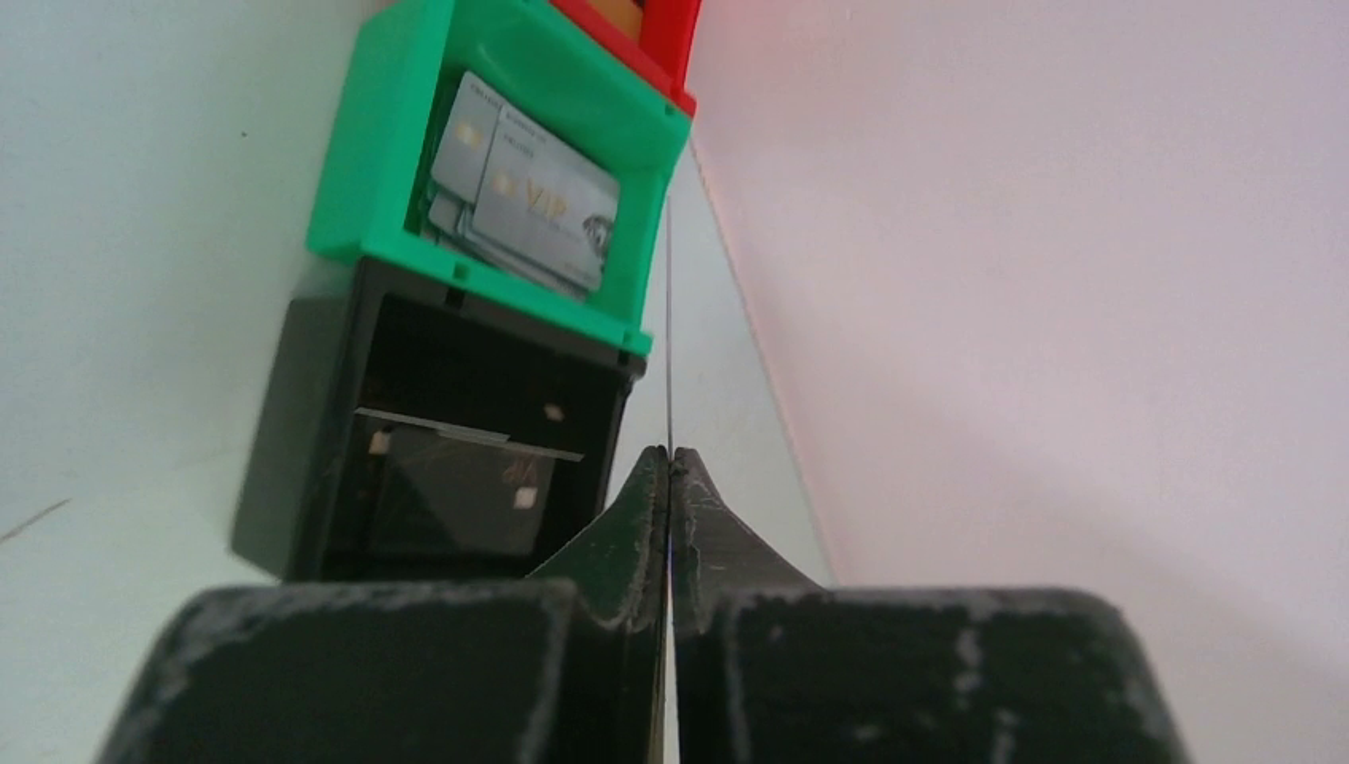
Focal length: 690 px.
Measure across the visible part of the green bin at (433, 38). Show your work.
Physical size ≈ 16.5 cm
Edges: (342, 99), (662, 199)
Apparent size = √((662 - 342)² + (199 - 99)²) = 335 px
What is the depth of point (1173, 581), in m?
0.44
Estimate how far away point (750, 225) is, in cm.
46.8
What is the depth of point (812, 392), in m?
0.53
